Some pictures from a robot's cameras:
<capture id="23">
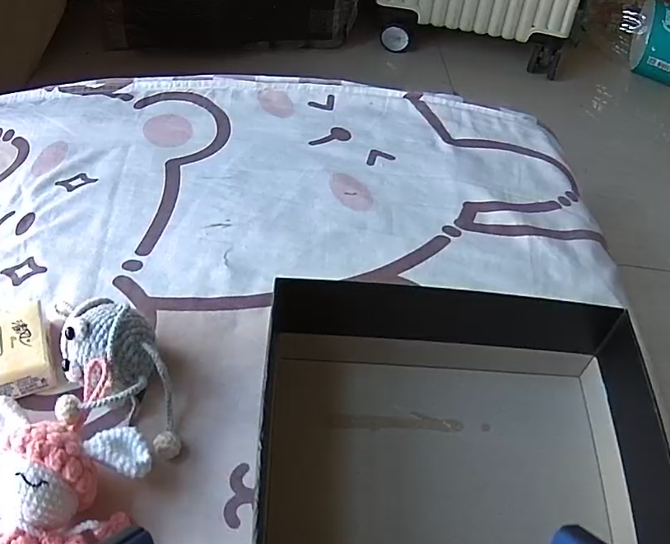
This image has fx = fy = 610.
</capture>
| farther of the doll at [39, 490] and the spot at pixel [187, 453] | The spot at pixel [187, 453]. |
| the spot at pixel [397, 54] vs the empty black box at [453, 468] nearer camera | The empty black box at [453, 468]. |
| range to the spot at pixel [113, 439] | 28.6 centimetres. |
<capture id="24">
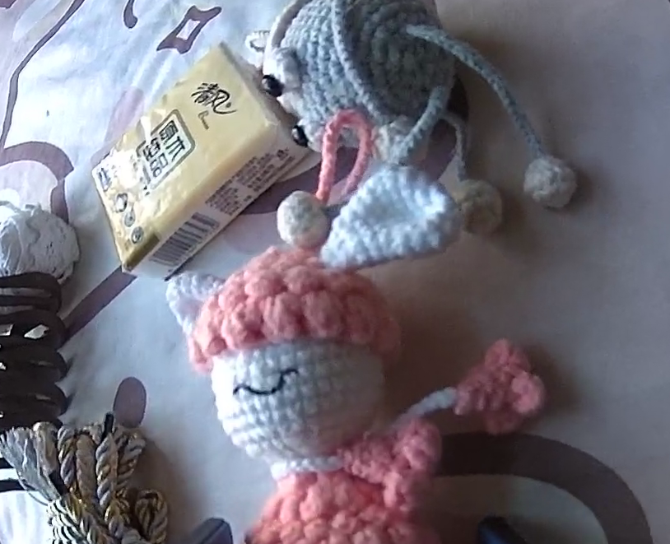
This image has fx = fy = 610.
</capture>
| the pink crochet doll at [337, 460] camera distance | 12.9 centimetres. |
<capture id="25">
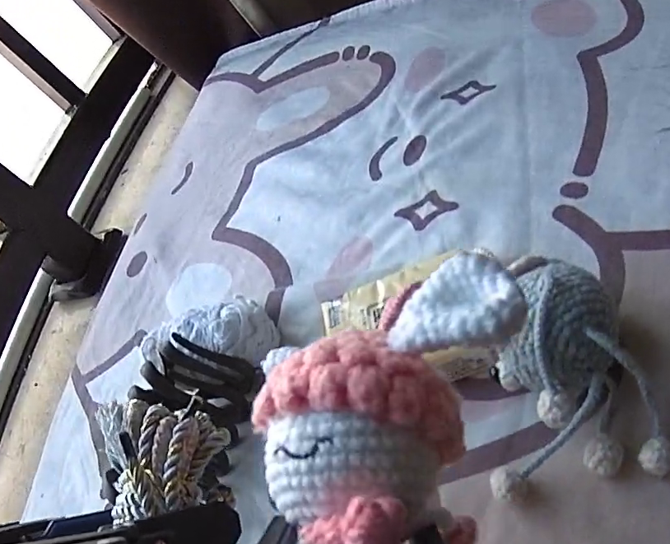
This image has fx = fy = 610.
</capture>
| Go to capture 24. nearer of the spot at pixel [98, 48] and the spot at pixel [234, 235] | The spot at pixel [234, 235]. |
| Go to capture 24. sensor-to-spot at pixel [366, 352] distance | 13.3 centimetres. |
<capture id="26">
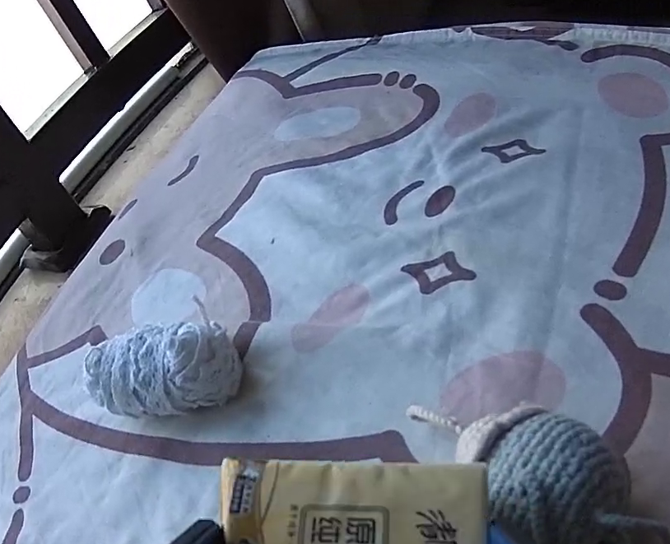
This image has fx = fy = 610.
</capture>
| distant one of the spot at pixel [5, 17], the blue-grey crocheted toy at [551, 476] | The spot at pixel [5, 17]. |
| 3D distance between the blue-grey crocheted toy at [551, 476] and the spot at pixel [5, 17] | 60.3 centimetres. |
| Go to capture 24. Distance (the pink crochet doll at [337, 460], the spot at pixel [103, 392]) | 14.4 centimetres. |
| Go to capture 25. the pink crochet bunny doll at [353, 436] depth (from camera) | 12.0 centimetres. |
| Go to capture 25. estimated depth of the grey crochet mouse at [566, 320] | 20.8 centimetres. |
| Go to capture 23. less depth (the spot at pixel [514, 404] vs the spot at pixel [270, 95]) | The spot at pixel [514, 404]. |
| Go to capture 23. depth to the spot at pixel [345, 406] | 33.7 centimetres. |
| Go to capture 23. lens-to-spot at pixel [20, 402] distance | 32.5 centimetres. |
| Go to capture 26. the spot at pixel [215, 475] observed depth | 25.8 centimetres. |
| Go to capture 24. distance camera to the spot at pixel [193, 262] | 22.4 centimetres. |
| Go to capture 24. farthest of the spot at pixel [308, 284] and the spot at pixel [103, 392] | The spot at pixel [103, 392]. |
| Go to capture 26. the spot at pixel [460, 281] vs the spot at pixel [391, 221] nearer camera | The spot at pixel [460, 281]. |
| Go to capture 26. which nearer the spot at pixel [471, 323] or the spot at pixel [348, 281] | The spot at pixel [471, 323]. |
